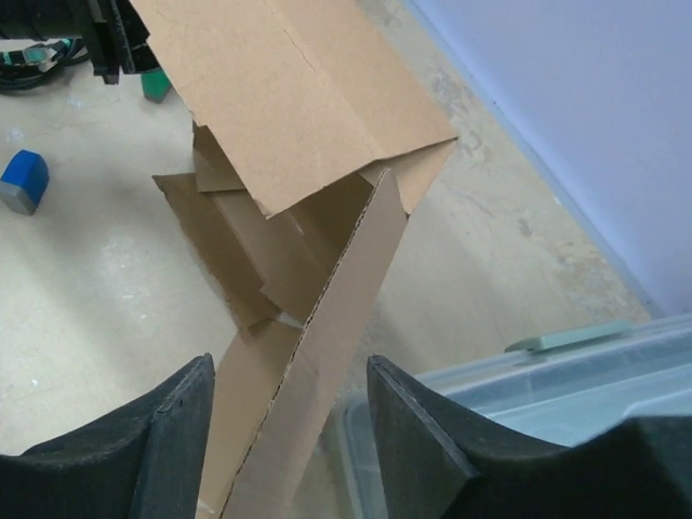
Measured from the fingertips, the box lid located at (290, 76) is 14.1 centimetres away.
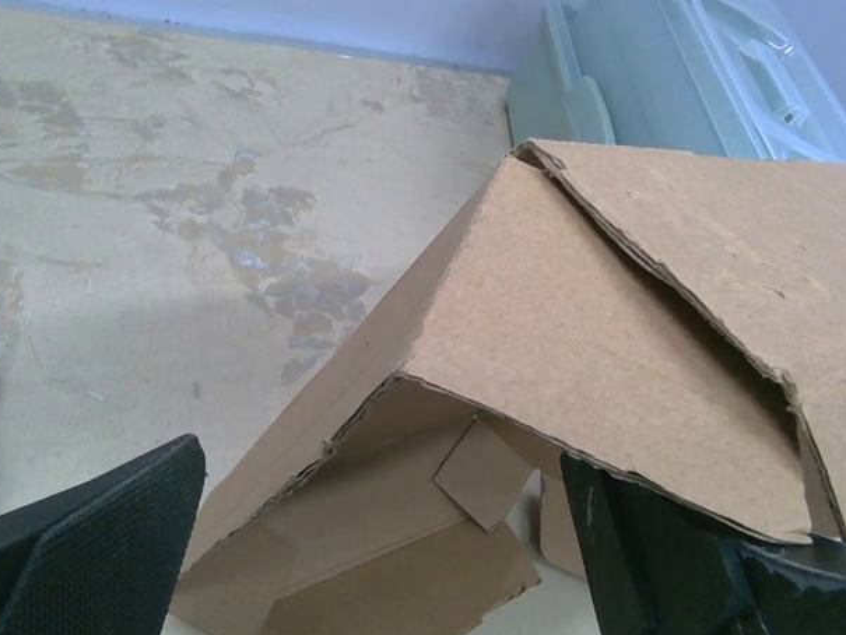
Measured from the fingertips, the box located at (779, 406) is 8.5 centimetres away.
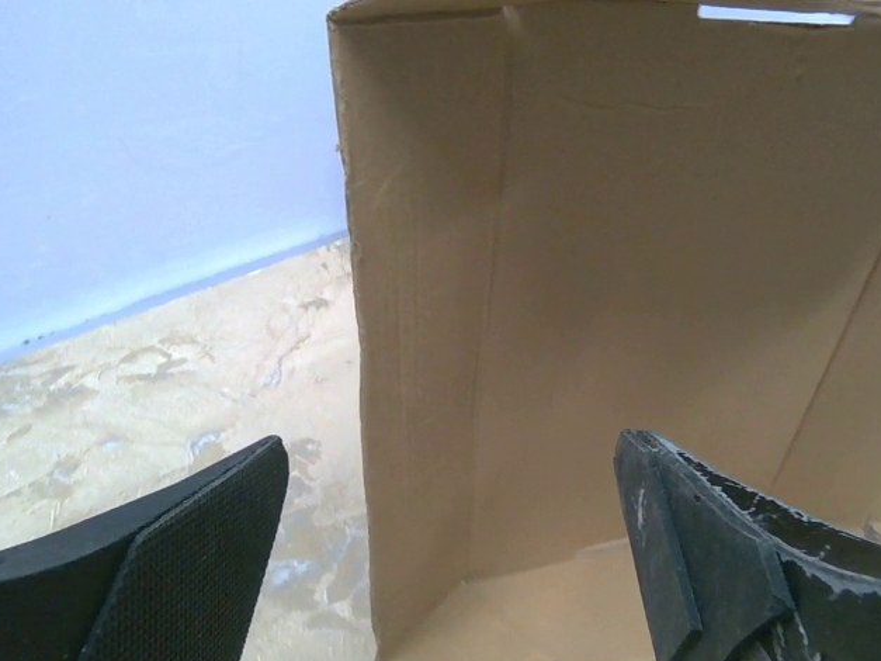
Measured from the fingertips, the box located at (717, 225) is 11.6 centimetres away.
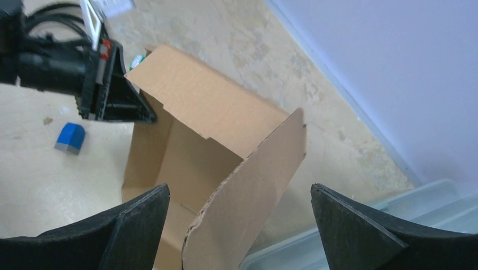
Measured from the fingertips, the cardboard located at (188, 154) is 26.5 centimetres away.
